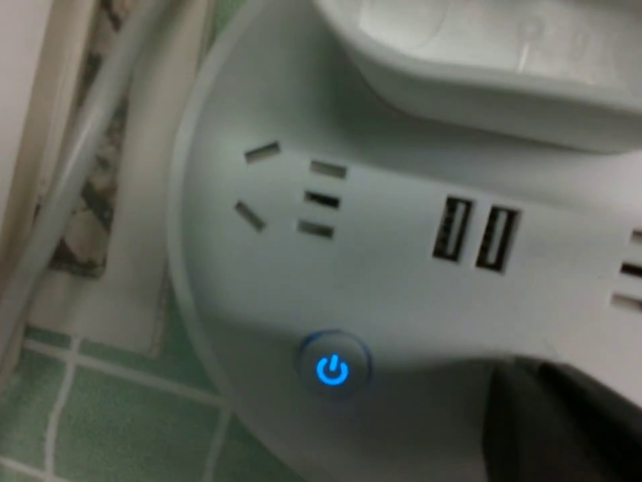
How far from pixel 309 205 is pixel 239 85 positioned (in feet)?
0.093

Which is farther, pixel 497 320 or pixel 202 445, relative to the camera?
pixel 202 445

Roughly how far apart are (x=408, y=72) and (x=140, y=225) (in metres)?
0.107

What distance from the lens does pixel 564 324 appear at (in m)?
0.122

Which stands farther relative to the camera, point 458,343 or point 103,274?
point 103,274

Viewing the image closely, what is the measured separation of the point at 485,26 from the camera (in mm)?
124

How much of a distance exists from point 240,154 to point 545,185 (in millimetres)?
61

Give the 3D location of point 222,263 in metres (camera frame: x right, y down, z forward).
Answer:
(-0.022, 0.005, 0.133)

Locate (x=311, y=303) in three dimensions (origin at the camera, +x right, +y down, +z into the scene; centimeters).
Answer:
(-0.2, 1.3, 13.0)

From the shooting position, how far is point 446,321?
0.412ft

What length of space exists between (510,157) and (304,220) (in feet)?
0.140

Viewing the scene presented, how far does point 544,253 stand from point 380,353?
3.9 cm

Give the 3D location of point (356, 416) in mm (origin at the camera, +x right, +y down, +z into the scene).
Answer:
(8, 38, 132)

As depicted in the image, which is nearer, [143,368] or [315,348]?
[315,348]

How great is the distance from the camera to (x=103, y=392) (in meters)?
0.173

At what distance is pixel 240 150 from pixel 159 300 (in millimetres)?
56

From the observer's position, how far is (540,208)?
12.0 centimetres

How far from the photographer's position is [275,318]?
132 millimetres

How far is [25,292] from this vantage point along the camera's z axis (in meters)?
0.136

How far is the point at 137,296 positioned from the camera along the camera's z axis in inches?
6.42

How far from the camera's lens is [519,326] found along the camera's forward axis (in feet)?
0.405
